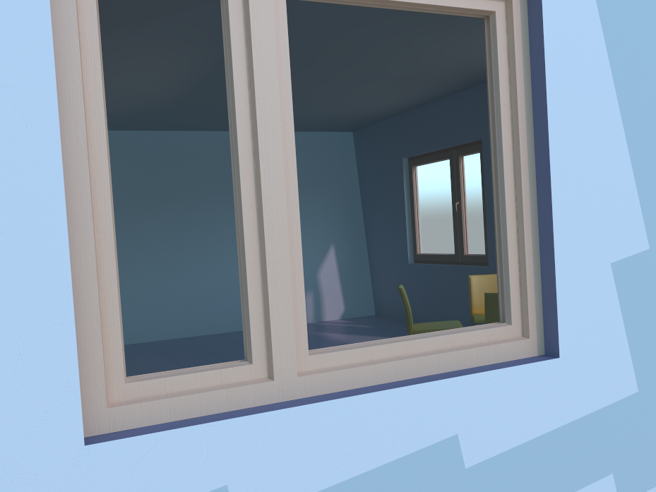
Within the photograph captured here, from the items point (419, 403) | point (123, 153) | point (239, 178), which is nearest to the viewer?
point (239, 178)

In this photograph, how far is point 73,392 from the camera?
145 centimetres

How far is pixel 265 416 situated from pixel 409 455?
474 mm

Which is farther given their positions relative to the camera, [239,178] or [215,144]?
[215,144]

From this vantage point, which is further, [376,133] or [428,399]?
[376,133]

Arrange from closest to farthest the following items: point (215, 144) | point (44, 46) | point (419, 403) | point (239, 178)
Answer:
point (44, 46) → point (239, 178) → point (419, 403) → point (215, 144)

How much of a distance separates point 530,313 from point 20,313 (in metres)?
1.55

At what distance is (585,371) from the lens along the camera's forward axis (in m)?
2.12

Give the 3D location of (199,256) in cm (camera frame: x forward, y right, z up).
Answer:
(753, -155, -13)

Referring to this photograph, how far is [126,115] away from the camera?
6.50 metres

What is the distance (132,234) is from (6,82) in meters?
6.06

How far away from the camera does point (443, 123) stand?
673cm

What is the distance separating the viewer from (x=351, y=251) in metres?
8.38

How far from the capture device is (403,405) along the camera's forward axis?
182 cm

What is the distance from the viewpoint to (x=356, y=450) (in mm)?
1759

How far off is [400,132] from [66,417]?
256 inches

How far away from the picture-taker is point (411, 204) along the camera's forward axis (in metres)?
7.50

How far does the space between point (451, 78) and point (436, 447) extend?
4539 millimetres

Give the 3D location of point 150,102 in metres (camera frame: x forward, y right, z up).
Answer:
(5.98, -1.69, 1.37)

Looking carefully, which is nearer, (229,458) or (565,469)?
(229,458)

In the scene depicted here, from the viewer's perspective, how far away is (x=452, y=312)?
6798mm

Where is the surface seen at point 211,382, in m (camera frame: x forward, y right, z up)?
(1.68, -0.31, -0.37)

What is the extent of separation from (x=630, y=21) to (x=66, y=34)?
184 centimetres
